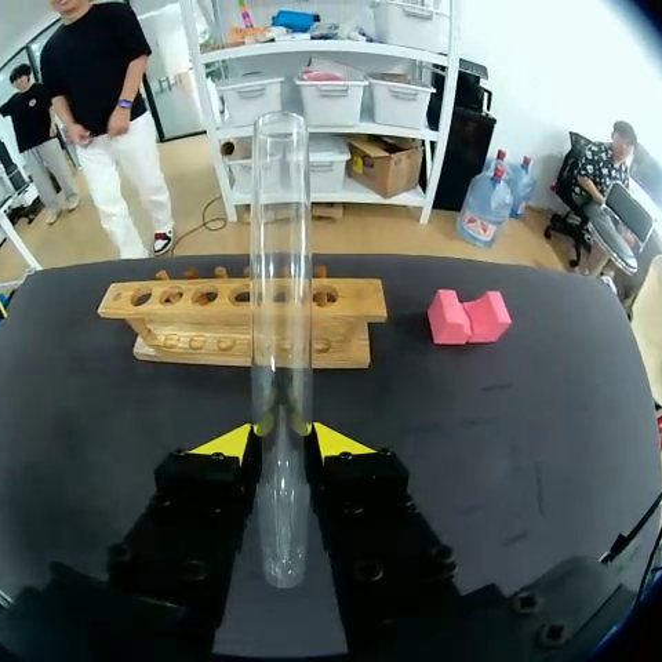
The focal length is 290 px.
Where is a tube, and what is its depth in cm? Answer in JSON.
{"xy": [279, 206], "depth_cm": 9.5}
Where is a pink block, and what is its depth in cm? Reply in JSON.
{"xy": [451, 327], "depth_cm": 25.1}
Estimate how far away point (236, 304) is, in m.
0.214
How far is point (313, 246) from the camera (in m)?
1.487
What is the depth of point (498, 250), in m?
1.410
